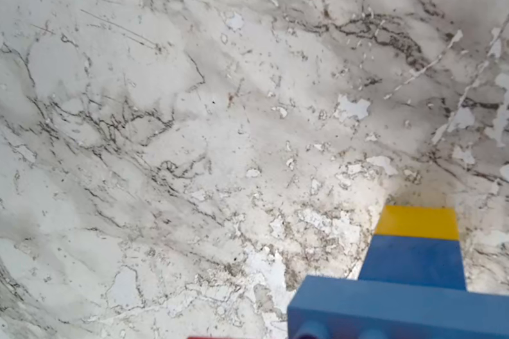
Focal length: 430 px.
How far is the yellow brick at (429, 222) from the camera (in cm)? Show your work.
Physical span ≈ 3.2 cm
Opposite edges: (379, 219), (457, 224)
Apparent span = √((457 - 379)² + (224 - 219)²) = 78 px
Distance = focal length · physical span / apparent span = 430 · 3.2 / 78 = 17.6 cm
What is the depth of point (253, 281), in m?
0.229
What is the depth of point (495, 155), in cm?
18.3
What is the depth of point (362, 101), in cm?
19.5
